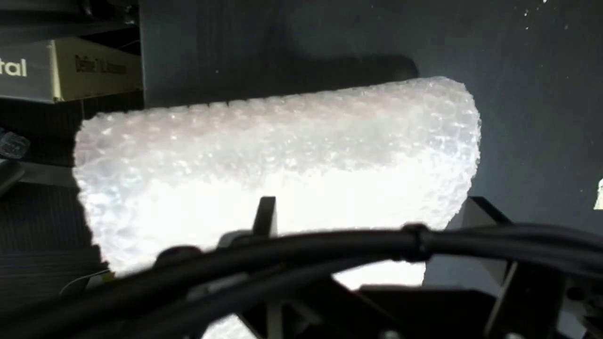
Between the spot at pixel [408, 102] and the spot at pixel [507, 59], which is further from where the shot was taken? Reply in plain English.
Depth comparison of the spot at pixel [507, 59] and the spot at pixel [408, 102]: the farther is the spot at pixel [507, 59].
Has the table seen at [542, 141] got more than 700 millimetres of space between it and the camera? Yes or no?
No.
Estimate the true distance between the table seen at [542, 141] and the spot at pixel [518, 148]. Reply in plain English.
The vector from the table seen at [542, 141] to the spot at pixel [518, 148] has a length of 23 millimetres.
